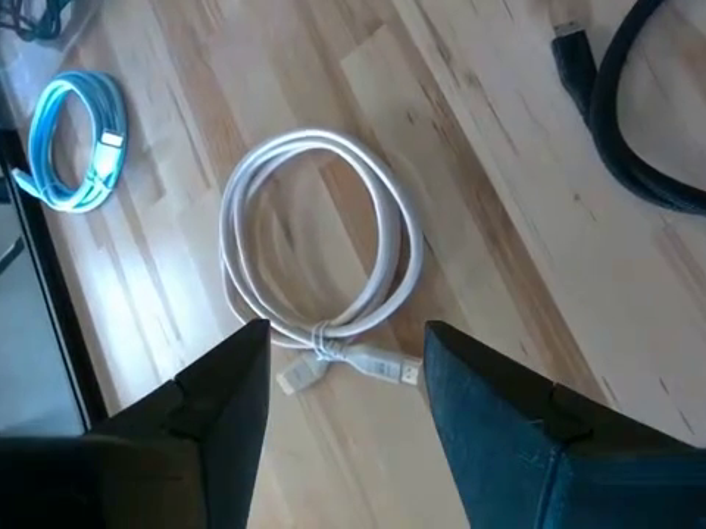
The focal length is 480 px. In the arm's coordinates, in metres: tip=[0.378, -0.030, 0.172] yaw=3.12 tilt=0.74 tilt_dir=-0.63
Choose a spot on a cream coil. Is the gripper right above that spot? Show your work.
Cream coil: pixel (321, 241)
Going straight down, the gripper lands at: (527, 318)
Error right in the image ≈ -0.122 m
Error up in the image ≈ 0.046 m
Image right, in the arm's axes = (cos(yaw), sin(yaw)) = (cos(3.12), sin(3.12)) = (-1.000, 0.022)
Image up, in the arm's axes = (-sin(yaw), cos(yaw)) = (-0.022, -1.000)
Move = error right * image right + error up * image up = -0.122 * (-1.000, 0.022) + 0.046 * (-0.022, -1.000) = (0.121, -0.049) m
Target = tip + move = (0.378, -0.030) + (0.121, -0.049) = (0.499, -0.079) m
Length of the move = sqrt(0.121^2 + (-0.049)^2) = 0.131 m
Lined up (within 0.02 m)? 0.131 >= 0.02, so no
